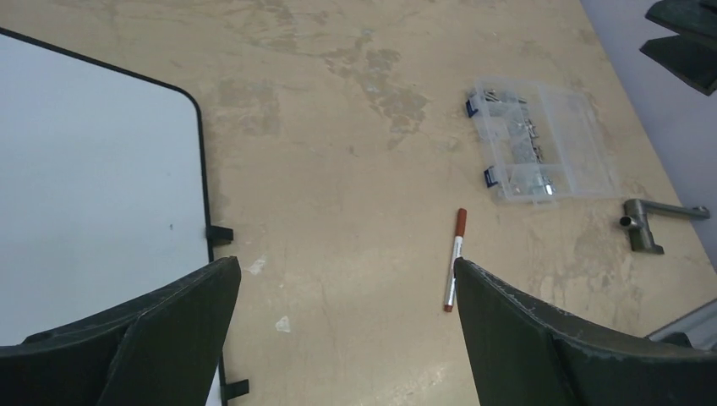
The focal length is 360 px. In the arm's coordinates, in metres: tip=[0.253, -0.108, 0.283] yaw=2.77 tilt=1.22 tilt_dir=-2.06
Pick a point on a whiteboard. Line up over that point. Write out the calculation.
Whiteboard: pixel (106, 215)
Going straight down, the gripper lands at: (276, 312)
Gap right in the picture: about -0.151 m
Gap up in the picture: about 0.067 m
Picture right, in the arm's axes = (cos(yaw), sin(yaw)) = (cos(2.77), sin(2.77)) = (-0.932, 0.363)
Picture up, in the arm's axes = (-sin(yaw), cos(yaw)) = (-0.363, -0.932)
Move = gap right * picture right + gap up * picture up = -0.151 * (-0.932, 0.363) + 0.067 * (-0.363, -0.932) = (0.116, -0.117) m
New position = tip + move = (0.253, -0.108) + (0.116, -0.117) = (0.369, -0.225) m
Distance to move = sqrt(0.116^2 + (-0.117)^2) = 0.165 m
Lined up before moving (within 0.02 m)? 0.165 >= 0.02, so no
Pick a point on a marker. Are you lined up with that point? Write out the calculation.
Marker: pixel (446, 300)
Going straight down, the gripper lands at: (276, 312)
Gap right in the picture: about 0.210 m
Gap up in the picture: about 0.020 m
Picture right, in the arm's axes = (cos(yaw), sin(yaw)) = (cos(2.77), sin(2.77)) = (-0.932, 0.363)
Picture up, in the arm's axes = (-sin(yaw), cos(yaw)) = (-0.363, -0.932)
Move = gap right * picture right + gap up * picture up = 0.210 * (-0.932, 0.363) + 0.020 * (-0.363, -0.932) = (-0.203, 0.058) m
New position = tip + move = (0.253, -0.108) + (-0.203, 0.058) = (0.050, -0.050) m
Distance to move = sqrt((-0.203)^2 + 0.058^2) = 0.211 m
Lined up (within 0.02 m)? 0.211 >= 0.02, so no
